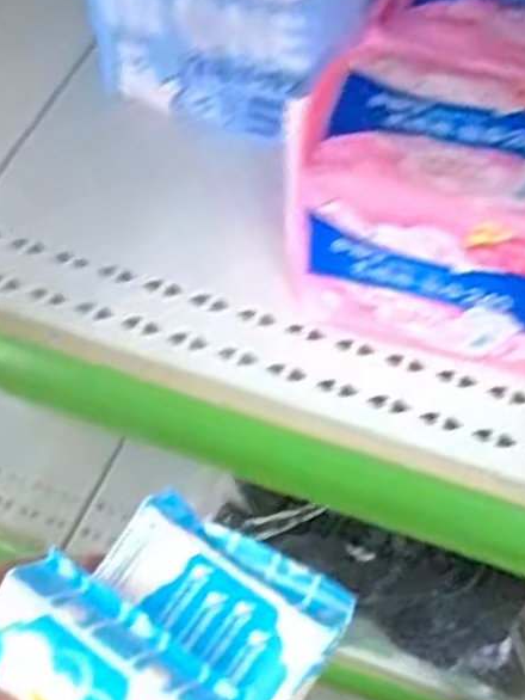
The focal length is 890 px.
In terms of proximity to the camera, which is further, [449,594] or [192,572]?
[449,594]

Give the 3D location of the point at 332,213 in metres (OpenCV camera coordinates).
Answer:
(0.029, -0.053, 0.376)

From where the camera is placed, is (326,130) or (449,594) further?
(449,594)

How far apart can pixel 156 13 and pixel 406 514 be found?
0.894 feet

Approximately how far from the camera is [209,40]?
47.0 centimetres

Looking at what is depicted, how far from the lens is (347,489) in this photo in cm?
40.7

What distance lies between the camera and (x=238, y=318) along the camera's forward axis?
17.40 inches

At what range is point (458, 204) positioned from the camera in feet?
1.165

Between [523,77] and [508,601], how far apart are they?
0.326 meters

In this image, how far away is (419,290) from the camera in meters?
0.386

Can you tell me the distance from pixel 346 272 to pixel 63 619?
0.196m

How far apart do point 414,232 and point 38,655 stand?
215mm

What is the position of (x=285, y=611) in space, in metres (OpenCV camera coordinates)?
(0.008, 0.094, 0.311)

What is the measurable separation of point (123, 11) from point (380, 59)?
0.152 metres

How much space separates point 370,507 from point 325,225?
0.127 metres

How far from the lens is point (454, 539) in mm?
398

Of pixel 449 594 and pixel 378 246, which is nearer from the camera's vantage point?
pixel 378 246

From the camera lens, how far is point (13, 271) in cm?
46.4

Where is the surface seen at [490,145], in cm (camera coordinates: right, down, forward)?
(9.1, -7.8, 36.9)

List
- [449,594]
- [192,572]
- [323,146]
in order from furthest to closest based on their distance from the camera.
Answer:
[449,594] → [323,146] → [192,572]

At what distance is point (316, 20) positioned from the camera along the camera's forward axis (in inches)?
17.30

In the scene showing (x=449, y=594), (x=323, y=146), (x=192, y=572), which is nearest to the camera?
(x=192, y=572)

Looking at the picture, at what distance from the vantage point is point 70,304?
449mm
